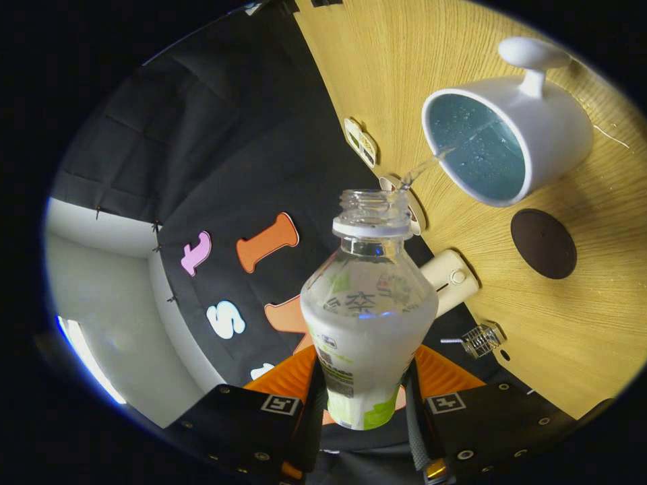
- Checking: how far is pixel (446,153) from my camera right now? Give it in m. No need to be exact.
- 0.12 m.
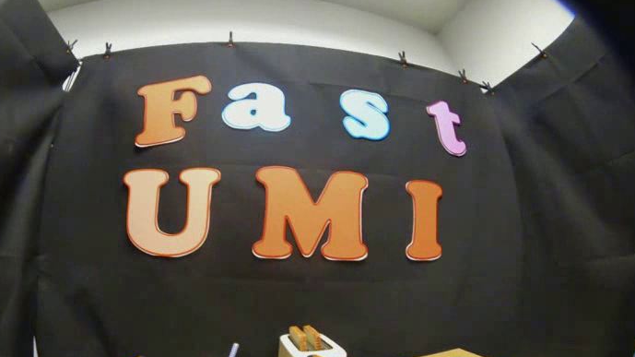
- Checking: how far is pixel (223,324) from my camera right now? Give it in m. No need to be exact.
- 0.72 m.
